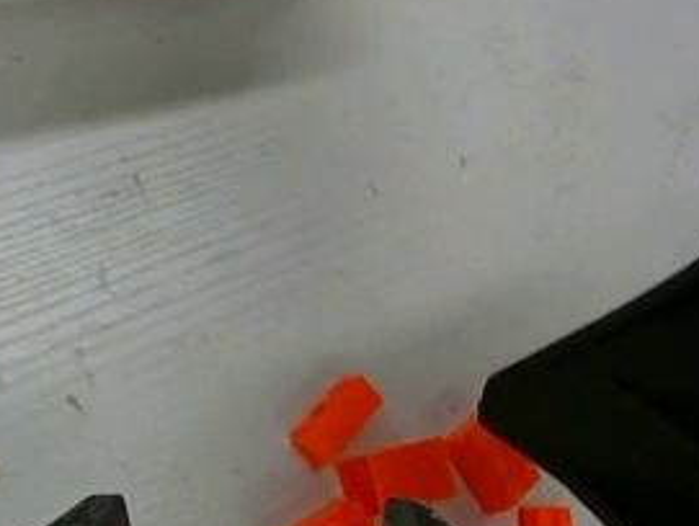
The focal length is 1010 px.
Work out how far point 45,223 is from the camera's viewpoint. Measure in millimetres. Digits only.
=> 233
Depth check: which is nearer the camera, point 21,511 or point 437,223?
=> point 21,511
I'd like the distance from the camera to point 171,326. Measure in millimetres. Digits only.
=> 240
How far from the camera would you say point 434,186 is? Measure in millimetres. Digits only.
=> 293
